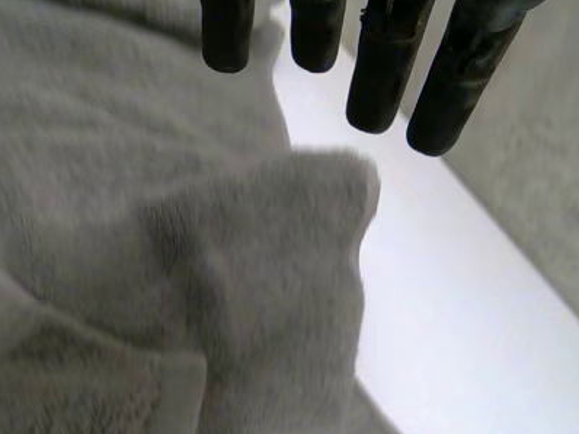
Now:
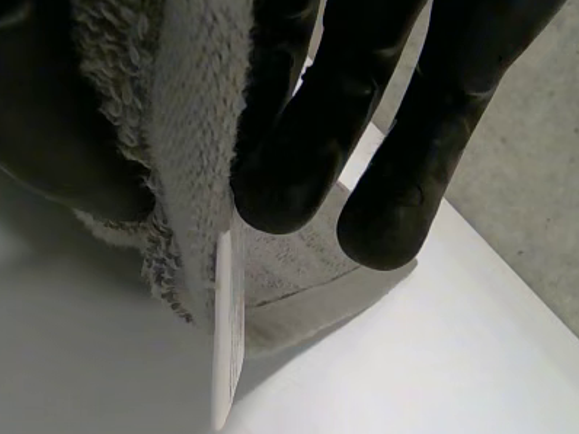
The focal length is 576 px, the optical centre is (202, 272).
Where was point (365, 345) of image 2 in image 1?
out of view
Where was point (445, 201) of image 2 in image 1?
out of view
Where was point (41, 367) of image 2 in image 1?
out of view
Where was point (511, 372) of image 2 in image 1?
out of view
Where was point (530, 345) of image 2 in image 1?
out of view
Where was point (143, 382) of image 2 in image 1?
out of view
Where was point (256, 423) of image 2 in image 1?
out of view
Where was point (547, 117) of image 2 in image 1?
out of view
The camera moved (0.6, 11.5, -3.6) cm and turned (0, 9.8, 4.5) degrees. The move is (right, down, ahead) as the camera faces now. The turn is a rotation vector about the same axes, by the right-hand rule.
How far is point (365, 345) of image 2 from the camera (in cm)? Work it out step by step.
In image 1: out of view, so can't triangulate
Depth ≈ 29.1 cm
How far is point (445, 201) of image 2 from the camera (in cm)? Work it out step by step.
In image 1: out of view, so can't triangulate
Depth ≈ 64.8 cm
